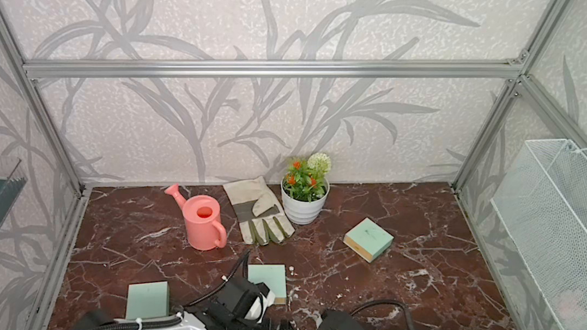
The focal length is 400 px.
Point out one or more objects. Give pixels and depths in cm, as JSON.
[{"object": "potted plant white pot", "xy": [305, 185], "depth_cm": 102.3}, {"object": "pink watering can", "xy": [205, 231], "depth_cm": 102.3}, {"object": "grey work gloves", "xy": [262, 221], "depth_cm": 112.9}]
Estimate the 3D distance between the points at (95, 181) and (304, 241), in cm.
68.2
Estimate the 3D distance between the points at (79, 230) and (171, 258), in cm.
29.5
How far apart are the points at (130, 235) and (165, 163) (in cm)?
24.8
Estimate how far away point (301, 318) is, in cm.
95.5
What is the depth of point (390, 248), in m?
1.08
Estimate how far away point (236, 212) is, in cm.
115.8
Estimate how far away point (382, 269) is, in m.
1.04
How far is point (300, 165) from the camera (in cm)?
100.1
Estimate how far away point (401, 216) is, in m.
1.17
